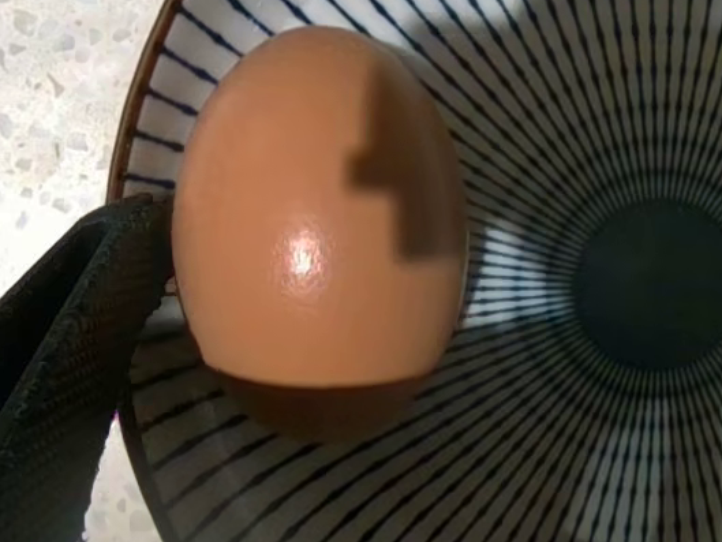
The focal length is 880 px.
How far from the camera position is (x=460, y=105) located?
0.157 m

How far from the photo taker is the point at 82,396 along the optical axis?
98 mm

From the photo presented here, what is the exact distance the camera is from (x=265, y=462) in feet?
0.468

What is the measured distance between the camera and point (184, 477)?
5.21 inches

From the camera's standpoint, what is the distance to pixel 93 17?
0.159m

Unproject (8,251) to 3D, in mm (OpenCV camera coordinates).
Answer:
(-62, -3, 160)

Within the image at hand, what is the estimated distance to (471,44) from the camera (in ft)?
0.512

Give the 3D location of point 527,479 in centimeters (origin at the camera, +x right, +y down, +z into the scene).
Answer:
(3.0, 3.8, 15.8)

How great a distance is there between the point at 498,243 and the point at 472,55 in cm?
3.4

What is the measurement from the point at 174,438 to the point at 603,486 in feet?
0.259

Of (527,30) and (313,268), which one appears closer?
(313,268)

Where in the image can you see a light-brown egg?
[318, 217]

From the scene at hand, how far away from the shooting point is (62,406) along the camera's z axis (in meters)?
0.092

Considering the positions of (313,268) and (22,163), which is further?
(22,163)

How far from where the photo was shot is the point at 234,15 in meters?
0.138

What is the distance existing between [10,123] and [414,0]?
0.074m

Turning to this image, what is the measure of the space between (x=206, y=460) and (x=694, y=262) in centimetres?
9.5
